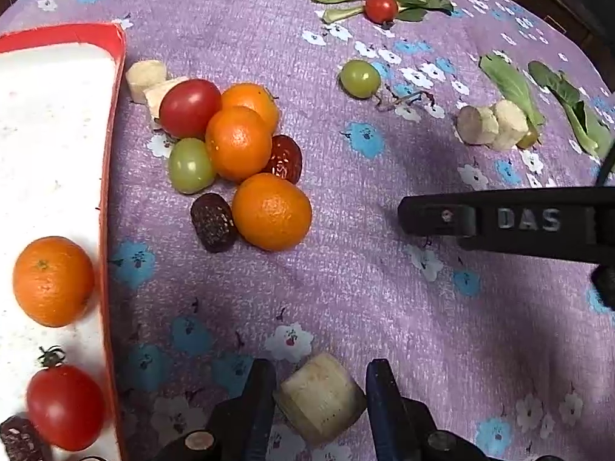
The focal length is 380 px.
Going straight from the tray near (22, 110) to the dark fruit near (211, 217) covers 15cm.
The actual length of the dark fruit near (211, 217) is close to 3cm.
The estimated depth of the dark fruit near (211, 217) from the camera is 16cm.
